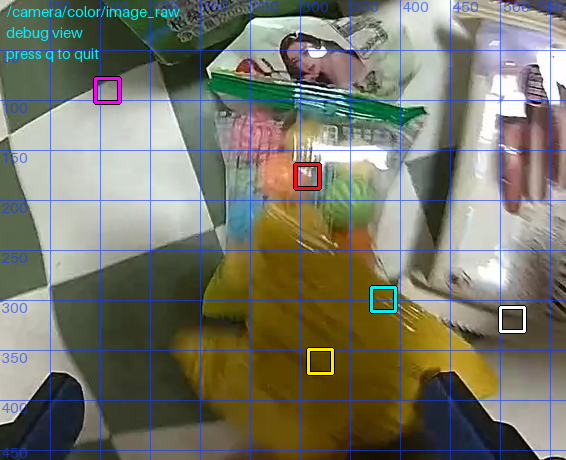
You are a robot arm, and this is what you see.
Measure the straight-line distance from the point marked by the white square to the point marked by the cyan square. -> The distance is about 1.9 inches.
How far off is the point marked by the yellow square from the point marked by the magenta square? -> The distance is about 5.2 inches.
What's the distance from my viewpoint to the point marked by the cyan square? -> That's 4.7 inches.
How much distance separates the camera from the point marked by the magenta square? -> Estimated at 6.5 inches.
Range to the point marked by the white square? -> About 5.1 inches.
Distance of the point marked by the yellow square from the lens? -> About 4.8 inches from the camera.
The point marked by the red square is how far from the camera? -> 5.4 inches, roughly.
